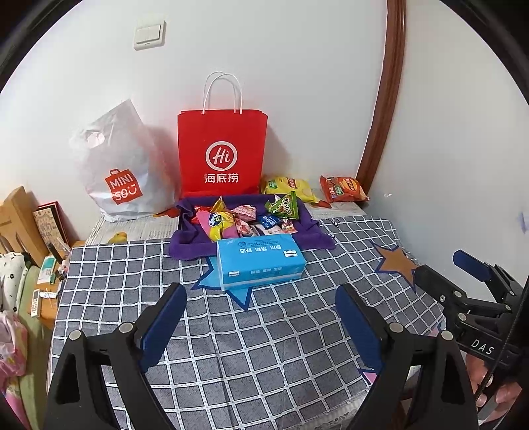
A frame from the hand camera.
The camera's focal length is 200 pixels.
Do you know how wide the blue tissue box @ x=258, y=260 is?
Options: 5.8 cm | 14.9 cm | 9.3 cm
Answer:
9.3 cm
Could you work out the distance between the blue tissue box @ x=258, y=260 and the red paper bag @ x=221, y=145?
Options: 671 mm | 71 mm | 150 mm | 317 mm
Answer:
317 mm
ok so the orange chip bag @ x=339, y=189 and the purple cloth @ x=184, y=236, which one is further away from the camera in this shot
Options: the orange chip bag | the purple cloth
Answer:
the orange chip bag
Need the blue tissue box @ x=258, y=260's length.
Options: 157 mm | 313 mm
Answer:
157 mm
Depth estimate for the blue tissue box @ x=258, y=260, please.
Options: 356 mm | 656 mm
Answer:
356 mm
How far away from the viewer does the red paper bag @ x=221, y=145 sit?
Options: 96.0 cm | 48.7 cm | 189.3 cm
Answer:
48.7 cm
